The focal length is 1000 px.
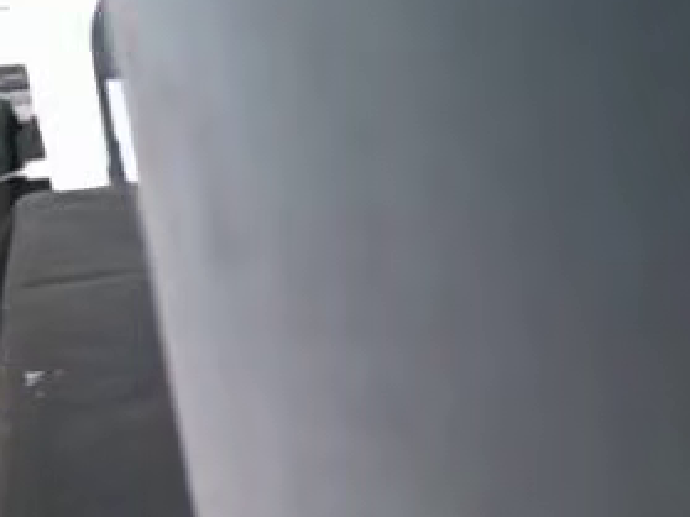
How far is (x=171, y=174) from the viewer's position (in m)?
0.06

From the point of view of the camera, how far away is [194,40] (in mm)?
57

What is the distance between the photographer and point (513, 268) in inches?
1.99

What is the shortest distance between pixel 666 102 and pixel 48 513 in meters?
0.37

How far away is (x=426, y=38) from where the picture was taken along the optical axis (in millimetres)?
49

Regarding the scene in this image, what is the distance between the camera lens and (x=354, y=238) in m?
0.05

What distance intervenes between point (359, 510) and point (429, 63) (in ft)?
0.09

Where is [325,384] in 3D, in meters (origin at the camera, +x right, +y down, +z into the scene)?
(-0.001, 0.007, 0.057)

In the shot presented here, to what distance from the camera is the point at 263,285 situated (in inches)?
2.27

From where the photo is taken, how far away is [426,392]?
5.4cm

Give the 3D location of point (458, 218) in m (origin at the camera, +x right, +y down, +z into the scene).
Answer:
(0.006, -0.002, 0.051)

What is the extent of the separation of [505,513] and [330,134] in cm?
2.3

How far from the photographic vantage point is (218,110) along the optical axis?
57 millimetres

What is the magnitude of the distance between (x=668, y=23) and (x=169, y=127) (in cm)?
2.9

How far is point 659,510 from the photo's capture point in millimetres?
52

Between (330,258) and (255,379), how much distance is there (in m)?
0.01

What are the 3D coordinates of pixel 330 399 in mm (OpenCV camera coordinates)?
(-1, 8, 57)
